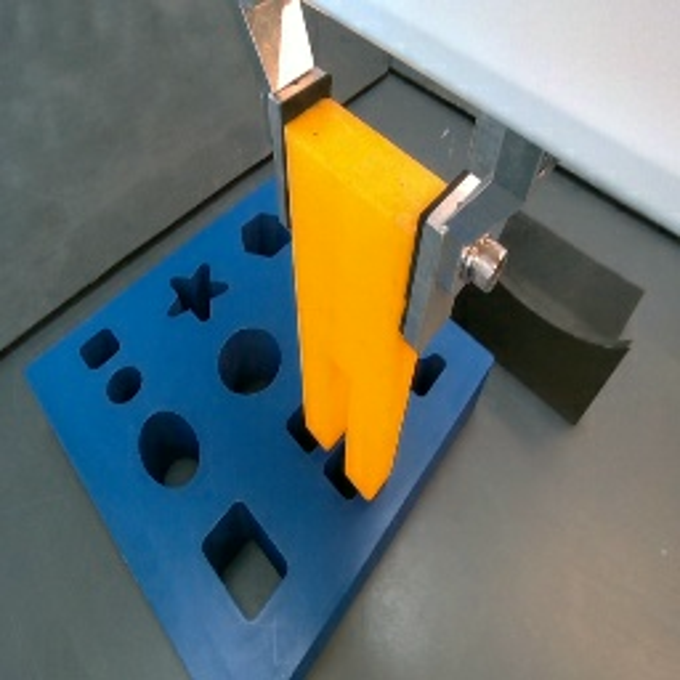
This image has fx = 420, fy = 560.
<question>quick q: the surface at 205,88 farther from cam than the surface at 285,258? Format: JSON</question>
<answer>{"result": true}</answer>
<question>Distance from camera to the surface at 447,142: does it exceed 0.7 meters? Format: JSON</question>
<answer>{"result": false}</answer>
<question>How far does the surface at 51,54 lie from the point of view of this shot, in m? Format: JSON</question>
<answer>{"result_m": 0.352}</answer>
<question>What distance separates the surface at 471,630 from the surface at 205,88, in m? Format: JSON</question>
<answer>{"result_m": 0.431}</answer>
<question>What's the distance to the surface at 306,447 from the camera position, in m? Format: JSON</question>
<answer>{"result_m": 0.296}</answer>
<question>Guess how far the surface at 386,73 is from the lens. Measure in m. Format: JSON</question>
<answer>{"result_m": 0.576}</answer>
